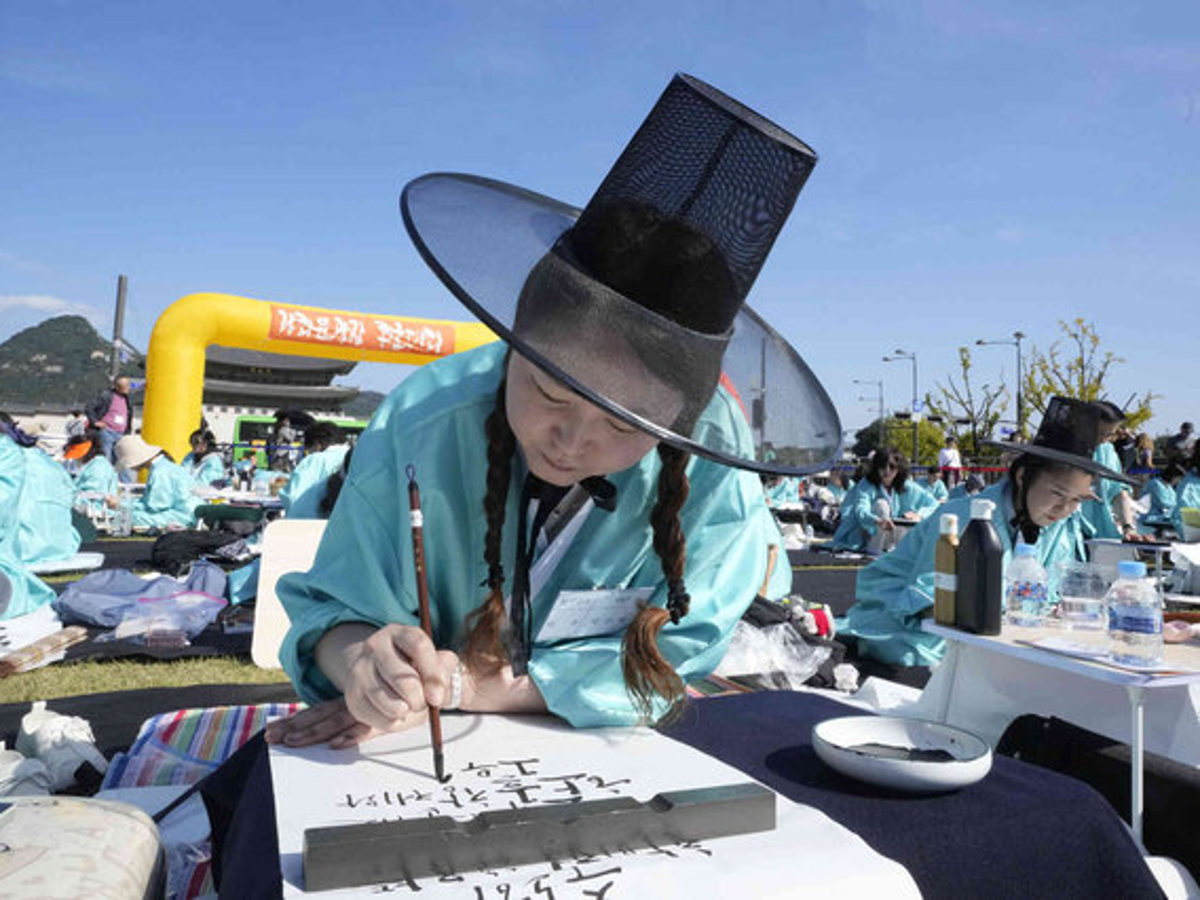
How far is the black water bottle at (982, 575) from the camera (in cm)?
204.5
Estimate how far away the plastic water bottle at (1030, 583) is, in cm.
233.0
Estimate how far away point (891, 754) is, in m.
1.113
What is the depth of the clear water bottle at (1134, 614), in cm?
180.5
